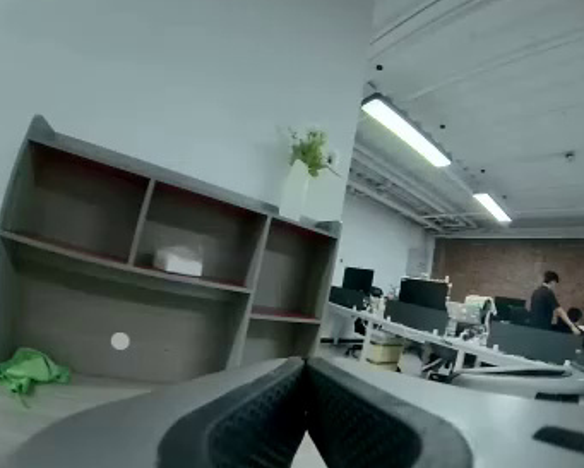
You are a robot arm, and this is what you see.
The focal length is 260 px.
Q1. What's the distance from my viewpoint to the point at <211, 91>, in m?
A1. 0.739

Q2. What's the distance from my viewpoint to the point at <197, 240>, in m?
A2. 0.724

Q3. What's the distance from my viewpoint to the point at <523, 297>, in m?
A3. 3.812

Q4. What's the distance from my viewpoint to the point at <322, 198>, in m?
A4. 0.952

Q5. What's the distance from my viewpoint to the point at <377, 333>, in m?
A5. 3.041

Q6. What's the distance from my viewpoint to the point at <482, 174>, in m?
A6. 3.001

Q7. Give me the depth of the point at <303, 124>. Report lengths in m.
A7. 0.915

